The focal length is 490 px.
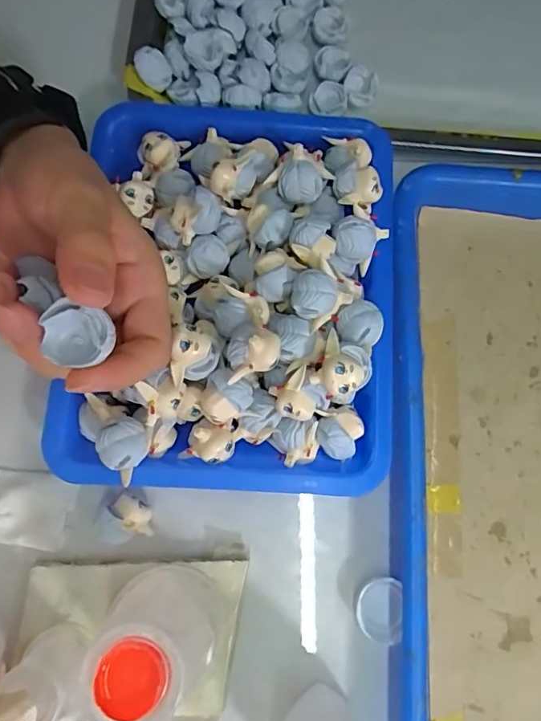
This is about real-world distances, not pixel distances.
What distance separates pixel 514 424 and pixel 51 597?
0.853ft

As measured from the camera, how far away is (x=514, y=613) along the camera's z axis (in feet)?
0.81

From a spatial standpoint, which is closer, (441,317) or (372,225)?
(372,225)

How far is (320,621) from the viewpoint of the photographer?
0.26 m

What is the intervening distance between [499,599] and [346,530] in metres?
0.09

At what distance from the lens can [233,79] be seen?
298 mm

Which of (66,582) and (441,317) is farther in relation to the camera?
(441,317)

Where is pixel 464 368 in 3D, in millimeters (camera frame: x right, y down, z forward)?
(113, 5, 276)

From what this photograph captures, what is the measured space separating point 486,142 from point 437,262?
0.275 feet

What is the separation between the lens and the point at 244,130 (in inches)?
11.33

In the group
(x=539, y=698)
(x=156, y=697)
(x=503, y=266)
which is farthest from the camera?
(x=503, y=266)

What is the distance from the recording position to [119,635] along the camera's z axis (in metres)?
0.19

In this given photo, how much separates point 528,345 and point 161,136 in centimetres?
24.7

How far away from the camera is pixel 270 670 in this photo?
24.9 centimetres

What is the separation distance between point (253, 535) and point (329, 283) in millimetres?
139

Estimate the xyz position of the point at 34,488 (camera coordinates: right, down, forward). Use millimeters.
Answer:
(-122, 67, 265)

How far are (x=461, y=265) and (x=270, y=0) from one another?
209 mm

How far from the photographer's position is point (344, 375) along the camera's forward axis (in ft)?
0.73

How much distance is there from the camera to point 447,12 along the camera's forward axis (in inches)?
13.28

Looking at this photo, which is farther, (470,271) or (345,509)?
(470,271)

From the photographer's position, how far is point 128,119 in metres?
0.28

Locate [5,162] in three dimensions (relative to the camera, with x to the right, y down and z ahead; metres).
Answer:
(-0.113, -0.085, 0.217)

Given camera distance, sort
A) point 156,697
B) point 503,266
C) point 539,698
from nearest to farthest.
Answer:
point 156,697 < point 539,698 < point 503,266
